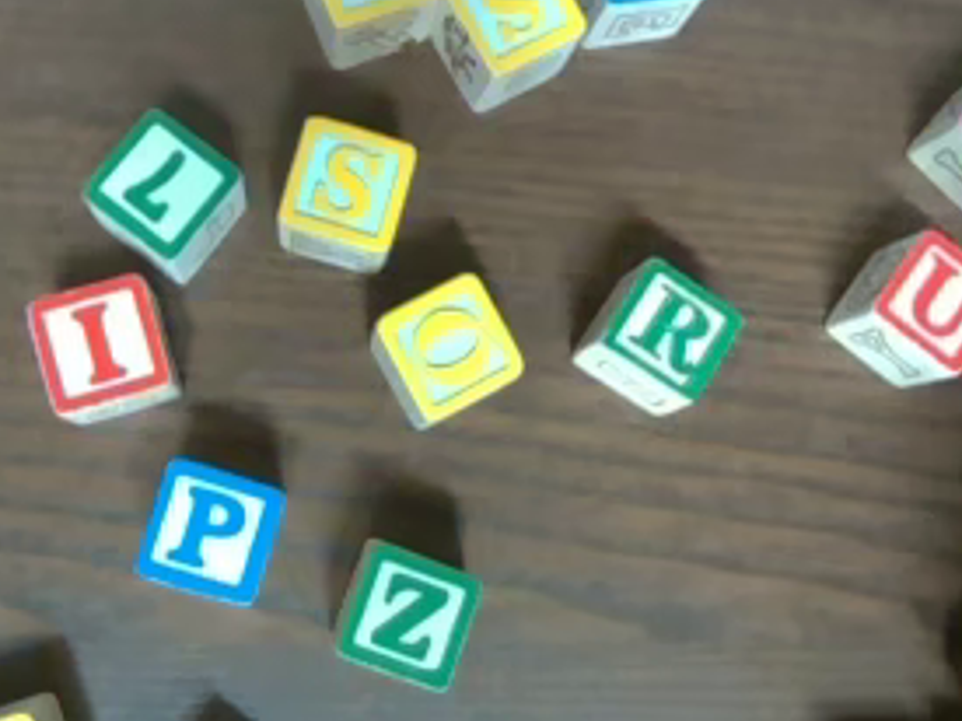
If this photo were printed on thin paper and viewed through the back against a light, would the green block seen at (411,603) appear to the left or right of the blue block seen at (215,519)?
Left

Would it be wrong to deny that the green block seen at (411,603) is to the left of the blue block seen at (215,519), from the camera's perspective?
No

